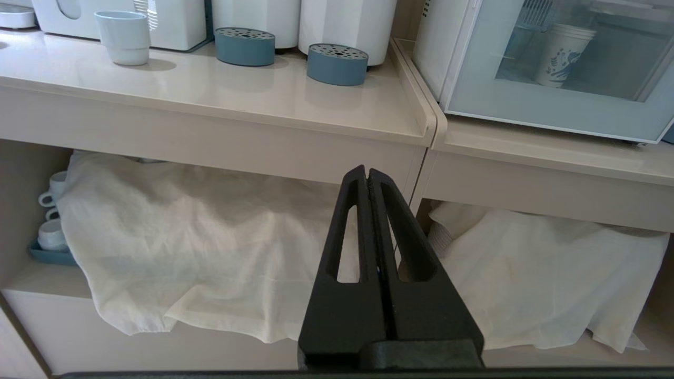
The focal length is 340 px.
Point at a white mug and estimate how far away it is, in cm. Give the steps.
Location: (48, 199)
Endpoints: (44, 206), (64, 171)
Span in the image = √((64 − 44)² + (206 − 171)²) = 40 px
Actual span ≈ 10.1 cm
Distance from the camera = focal length × actual span / span in the image = 340 × 10.1 / 40 = 85.8 cm
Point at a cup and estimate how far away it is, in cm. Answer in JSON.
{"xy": [122, 25], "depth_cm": 54.3}
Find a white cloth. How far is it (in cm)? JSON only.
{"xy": [197, 238], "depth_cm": 76.0}
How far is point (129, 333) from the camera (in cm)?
78.1
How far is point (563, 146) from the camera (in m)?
0.56
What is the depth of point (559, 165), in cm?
51.4
